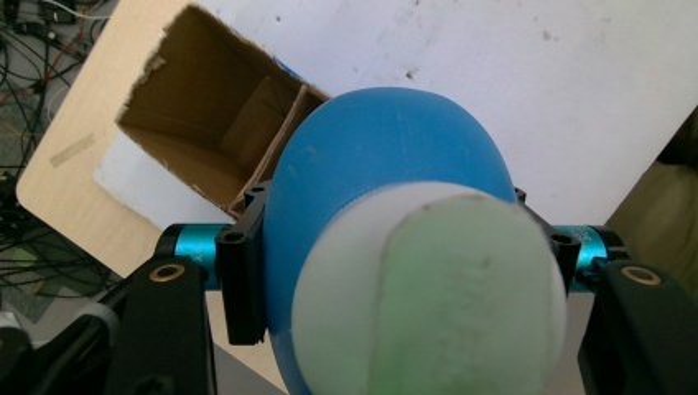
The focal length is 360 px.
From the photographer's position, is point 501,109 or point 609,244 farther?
point 501,109

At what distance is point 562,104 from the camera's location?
36.9 centimetres

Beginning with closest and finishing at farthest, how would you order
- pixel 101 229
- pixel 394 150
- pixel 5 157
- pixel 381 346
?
pixel 381 346, pixel 394 150, pixel 101 229, pixel 5 157

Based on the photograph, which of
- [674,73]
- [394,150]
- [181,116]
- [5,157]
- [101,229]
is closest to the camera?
[394,150]

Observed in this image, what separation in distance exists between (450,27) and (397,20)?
5.6 cm

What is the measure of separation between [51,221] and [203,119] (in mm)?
290

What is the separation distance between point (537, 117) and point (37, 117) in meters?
1.534

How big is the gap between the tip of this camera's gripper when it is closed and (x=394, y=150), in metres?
0.036

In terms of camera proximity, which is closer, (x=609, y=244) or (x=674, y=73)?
(x=609, y=244)

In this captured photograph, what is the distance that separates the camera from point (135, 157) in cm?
42.5

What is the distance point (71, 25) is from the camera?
1173 mm

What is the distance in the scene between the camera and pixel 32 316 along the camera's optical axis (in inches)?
48.94

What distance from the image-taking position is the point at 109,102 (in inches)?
17.12

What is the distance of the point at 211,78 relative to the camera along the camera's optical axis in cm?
31.0

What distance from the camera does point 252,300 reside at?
0.280 feet

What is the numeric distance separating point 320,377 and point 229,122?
14.71 inches

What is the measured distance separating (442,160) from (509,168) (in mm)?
330

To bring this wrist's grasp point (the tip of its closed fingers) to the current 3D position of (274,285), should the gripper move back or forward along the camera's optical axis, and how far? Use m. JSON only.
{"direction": "back", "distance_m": 0.028}

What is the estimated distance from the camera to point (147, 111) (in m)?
0.262

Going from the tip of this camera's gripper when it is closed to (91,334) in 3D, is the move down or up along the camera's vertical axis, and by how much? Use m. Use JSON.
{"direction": "down", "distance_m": 0.018}

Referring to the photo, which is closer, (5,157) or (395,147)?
(395,147)

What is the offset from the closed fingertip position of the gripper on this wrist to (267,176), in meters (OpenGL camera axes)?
(-0.065, 0.022, -0.130)

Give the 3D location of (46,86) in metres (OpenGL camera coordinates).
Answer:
(-1.026, 0.378, -1.203)

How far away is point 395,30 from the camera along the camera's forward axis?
378 millimetres

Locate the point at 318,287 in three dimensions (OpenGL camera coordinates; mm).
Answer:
(-5, -15, -61)

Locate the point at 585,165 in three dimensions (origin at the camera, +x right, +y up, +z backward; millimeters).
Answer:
(246, 34, -370)

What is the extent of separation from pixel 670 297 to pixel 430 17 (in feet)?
1.222
